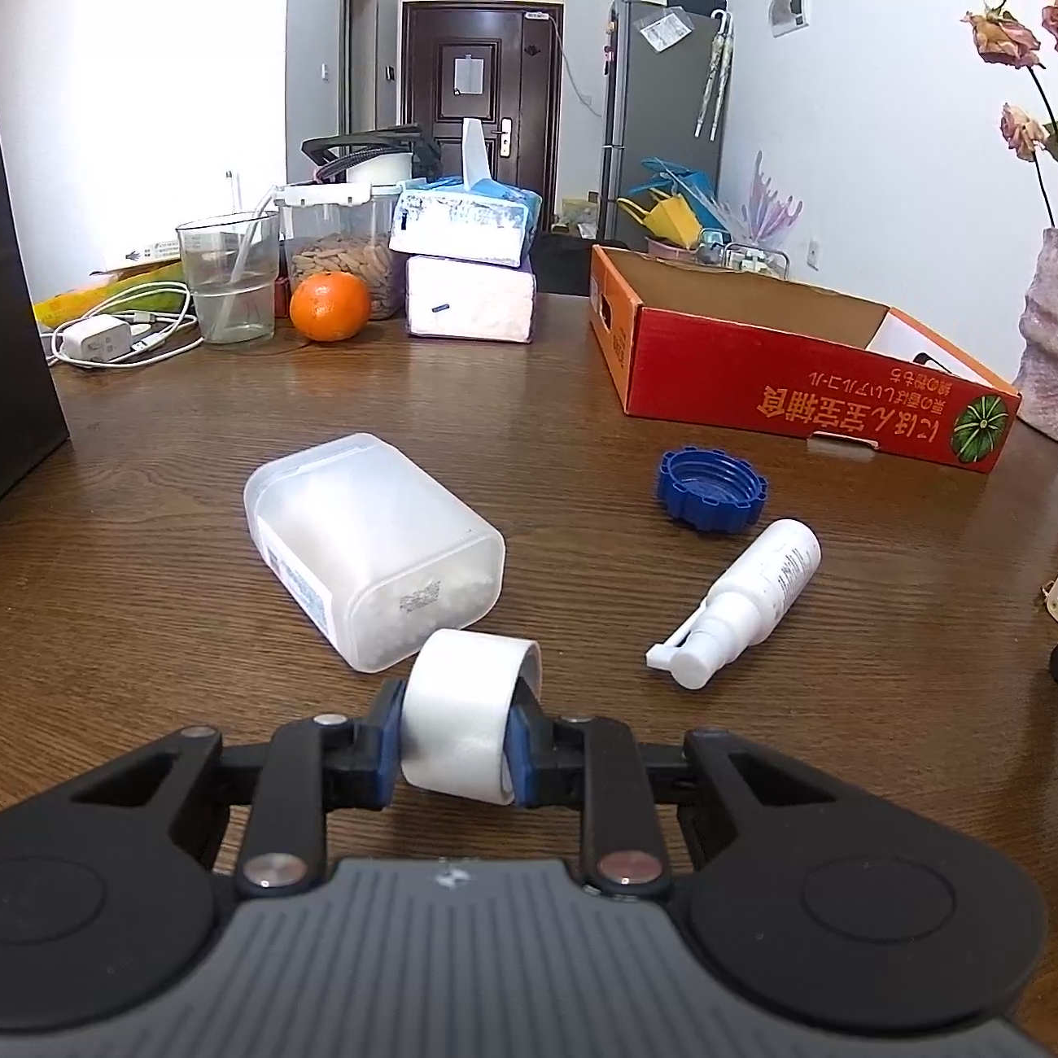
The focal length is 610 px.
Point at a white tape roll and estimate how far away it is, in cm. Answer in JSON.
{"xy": [465, 674], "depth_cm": 13.2}
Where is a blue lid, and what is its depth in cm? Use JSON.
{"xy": [713, 490], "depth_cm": 27.8}
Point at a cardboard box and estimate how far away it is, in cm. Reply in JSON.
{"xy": [709, 347], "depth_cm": 32.6}
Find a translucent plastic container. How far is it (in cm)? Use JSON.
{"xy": [334, 225], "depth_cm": 46.3}
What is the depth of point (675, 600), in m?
0.233
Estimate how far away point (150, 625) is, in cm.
21.4
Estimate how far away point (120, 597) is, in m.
0.224
